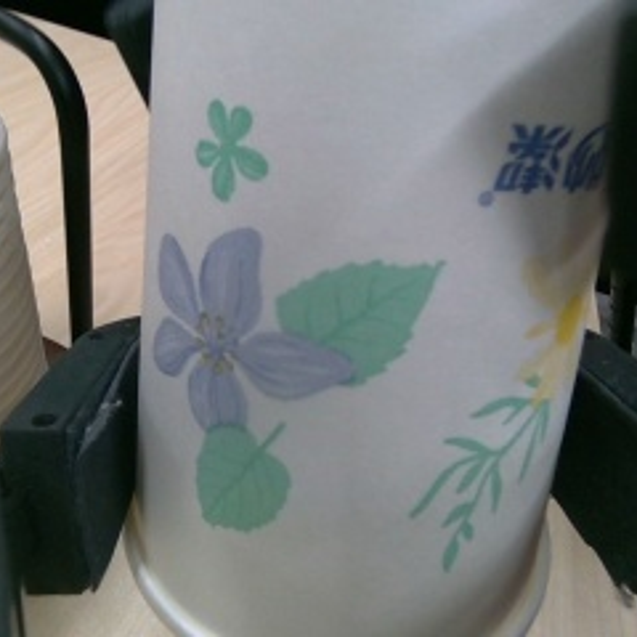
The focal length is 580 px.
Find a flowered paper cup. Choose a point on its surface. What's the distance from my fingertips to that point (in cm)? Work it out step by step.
Where the fingertips would meet: pixel (325, 356), depth ≈ 11.4 cm
Flowered paper cup: pixel (375, 216), depth ≈ 4.7 cm
Ahead = object depth − fingertip depth = 4.7 − 11.4 = -6.7 cm
Right of the fingertips ≈ -0.1 cm
Down from the fingertips ≈ -1.6 cm
Total distance = √(ahead² + right² + down²) = √((-6.7)² + (-0.1)² + (-1.6)²) = 6.9 cm
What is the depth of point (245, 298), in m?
0.053
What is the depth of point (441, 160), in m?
0.046
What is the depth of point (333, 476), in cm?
5.5
